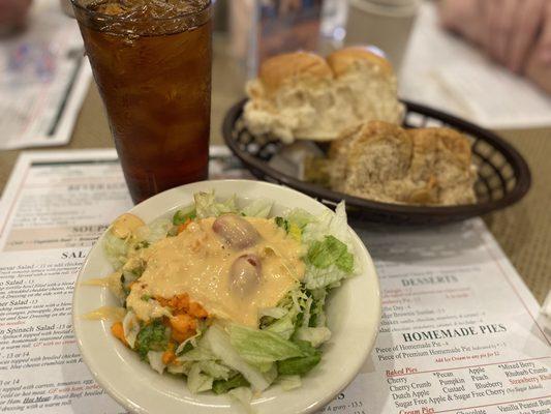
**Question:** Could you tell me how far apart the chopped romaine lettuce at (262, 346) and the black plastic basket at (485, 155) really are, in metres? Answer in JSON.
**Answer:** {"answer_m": 0.282}

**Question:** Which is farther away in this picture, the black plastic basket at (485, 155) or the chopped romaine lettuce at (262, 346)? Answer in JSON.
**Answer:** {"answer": "black plastic basket"}

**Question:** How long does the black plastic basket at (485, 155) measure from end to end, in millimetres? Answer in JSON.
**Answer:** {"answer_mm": 230}

